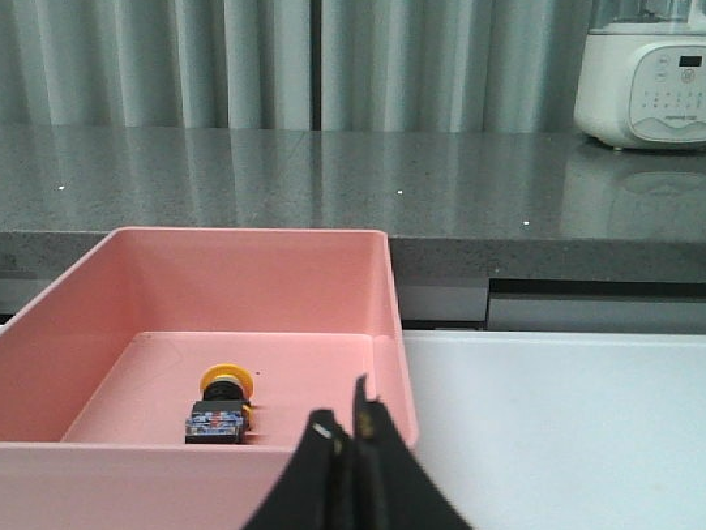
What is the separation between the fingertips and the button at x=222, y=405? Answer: roughly 32.8 centimetres
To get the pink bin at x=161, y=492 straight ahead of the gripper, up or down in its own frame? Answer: Move the gripper down.
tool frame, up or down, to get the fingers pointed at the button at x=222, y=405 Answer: The gripper should go down.
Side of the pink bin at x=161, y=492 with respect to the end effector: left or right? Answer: Left, no doubt.
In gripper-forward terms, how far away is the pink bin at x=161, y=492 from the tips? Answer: 14.1 centimetres ahead.
